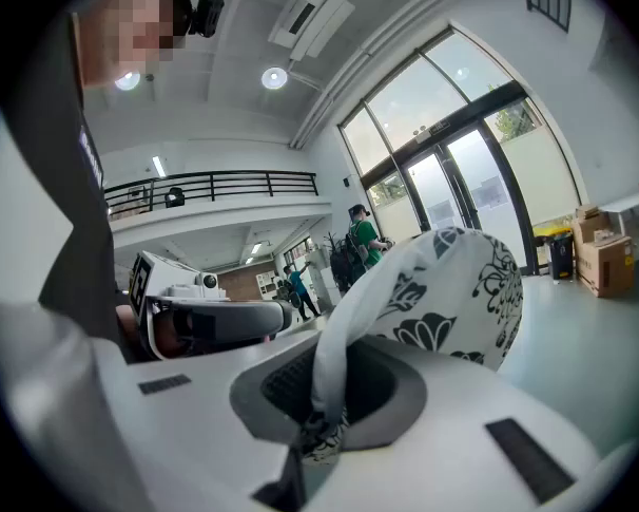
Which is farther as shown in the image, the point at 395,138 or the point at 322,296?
the point at 322,296

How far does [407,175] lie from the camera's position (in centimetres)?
244.9

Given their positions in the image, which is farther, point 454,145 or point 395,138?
point 395,138

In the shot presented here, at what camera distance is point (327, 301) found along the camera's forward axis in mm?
4136

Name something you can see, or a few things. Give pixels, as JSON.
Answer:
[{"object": "cushion", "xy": [452, 290]}, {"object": "person", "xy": [363, 243]}]

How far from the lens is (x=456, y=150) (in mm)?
1646

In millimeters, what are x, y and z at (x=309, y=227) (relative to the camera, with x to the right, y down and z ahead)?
(-314, -883, 4883)

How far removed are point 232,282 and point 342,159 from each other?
5704mm

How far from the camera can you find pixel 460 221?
6.257 feet

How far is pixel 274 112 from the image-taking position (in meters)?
3.36

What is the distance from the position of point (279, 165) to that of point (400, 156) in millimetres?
2847

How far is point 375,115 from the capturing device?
2.57 m

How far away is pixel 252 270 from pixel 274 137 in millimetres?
4854

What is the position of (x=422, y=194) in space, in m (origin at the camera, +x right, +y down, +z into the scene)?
(1.763, -1.062, 2.324)

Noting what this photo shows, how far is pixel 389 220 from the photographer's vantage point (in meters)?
3.00

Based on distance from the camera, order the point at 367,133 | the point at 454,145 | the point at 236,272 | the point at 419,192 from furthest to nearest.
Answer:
the point at 236,272 > the point at 367,133 > the point at 419,192 > the point at 454,145

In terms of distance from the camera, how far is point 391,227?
3.00m

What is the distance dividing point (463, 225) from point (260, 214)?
11.667ft
